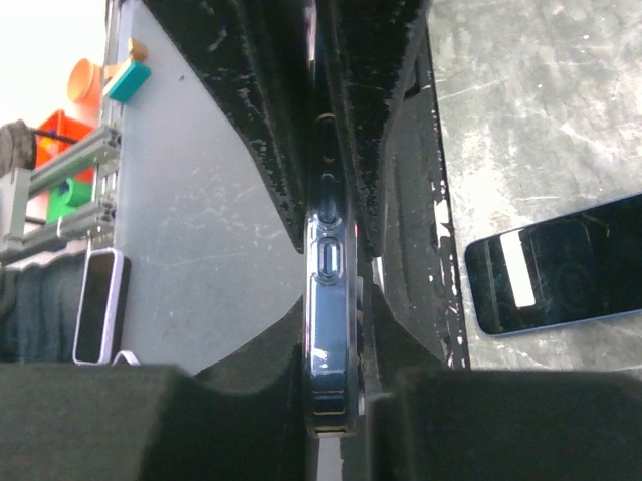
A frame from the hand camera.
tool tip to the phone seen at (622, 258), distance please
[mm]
~207 millimeters
